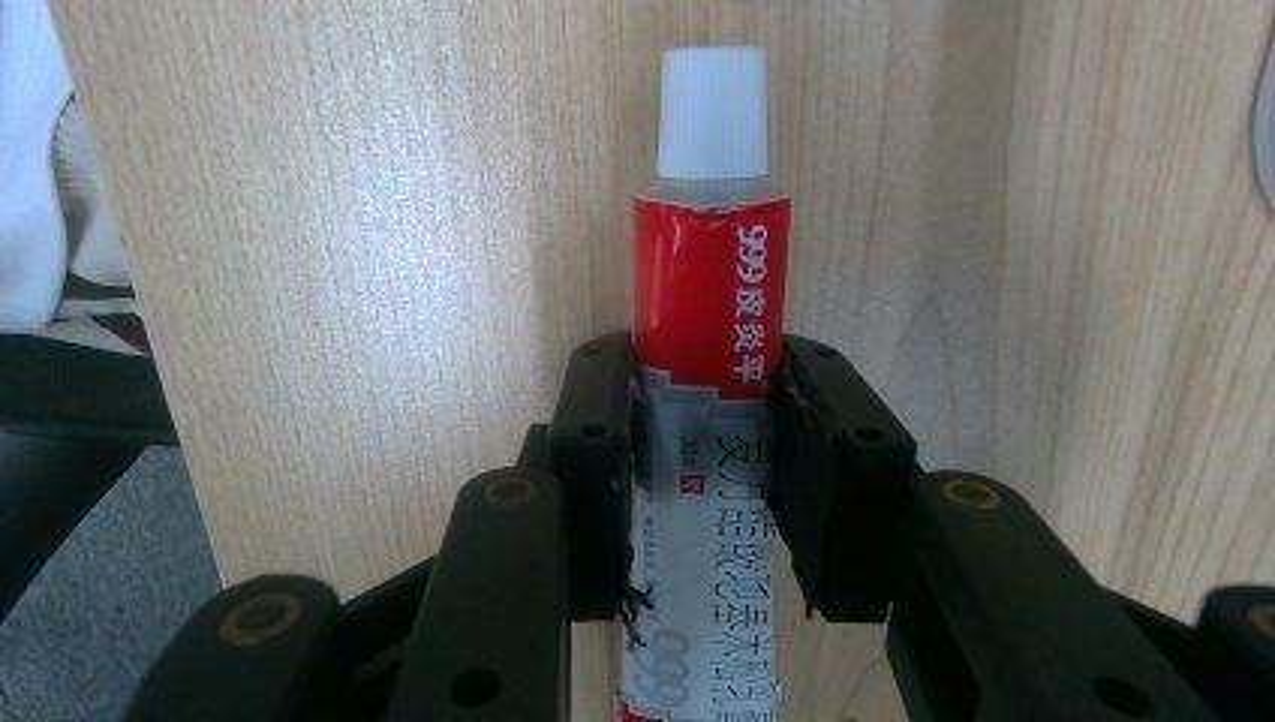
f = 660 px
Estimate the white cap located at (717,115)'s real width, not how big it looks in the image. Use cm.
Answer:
1.1
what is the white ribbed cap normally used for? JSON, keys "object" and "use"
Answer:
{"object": "white ribbed cap", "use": "closing the opening so the contents don't leak or dry out"}
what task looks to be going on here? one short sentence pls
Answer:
A black two-jaw gripper is grasping a red and silver tube.
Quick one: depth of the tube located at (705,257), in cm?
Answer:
7.3
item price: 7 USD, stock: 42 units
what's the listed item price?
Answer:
7 USD
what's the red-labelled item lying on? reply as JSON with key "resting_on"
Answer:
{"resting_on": "wood-grain tabletop"}
